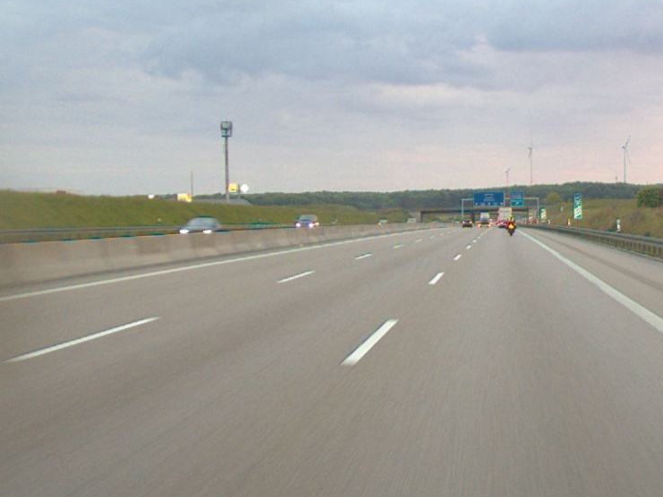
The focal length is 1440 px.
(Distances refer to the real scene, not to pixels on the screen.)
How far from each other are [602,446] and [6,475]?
3739 mm

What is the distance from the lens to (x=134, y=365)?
1520 centimetres

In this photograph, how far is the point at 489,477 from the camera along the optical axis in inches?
335

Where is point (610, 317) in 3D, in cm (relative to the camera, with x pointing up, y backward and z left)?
(-100, -2136, -417)

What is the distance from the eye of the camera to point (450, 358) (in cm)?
1560

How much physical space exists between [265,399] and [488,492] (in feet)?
14.8

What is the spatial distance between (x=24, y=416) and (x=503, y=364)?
5.35 meters

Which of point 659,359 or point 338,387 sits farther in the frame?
point 659,359

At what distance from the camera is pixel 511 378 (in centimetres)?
1354

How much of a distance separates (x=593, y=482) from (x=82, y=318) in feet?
47.1

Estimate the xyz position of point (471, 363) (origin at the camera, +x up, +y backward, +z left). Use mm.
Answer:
(-1144, -15003, -1453)

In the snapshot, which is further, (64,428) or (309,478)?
(64,428)

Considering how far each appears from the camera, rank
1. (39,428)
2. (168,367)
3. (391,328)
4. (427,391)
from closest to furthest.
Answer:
(39,428), (427,391), (168,367), (391,328)

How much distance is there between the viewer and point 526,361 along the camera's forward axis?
15173 millimetres

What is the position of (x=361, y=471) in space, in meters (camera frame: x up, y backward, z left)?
(-1.26, -8.66, -0.18)

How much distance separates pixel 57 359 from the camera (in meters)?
15.9

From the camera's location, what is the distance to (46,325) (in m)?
20.5

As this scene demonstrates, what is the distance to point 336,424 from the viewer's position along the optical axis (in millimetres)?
10766

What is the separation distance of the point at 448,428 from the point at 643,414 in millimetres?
1689

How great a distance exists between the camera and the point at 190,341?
17926mm

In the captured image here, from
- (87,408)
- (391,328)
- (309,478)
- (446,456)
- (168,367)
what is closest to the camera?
(309,478)

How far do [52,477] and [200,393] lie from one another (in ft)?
12.7
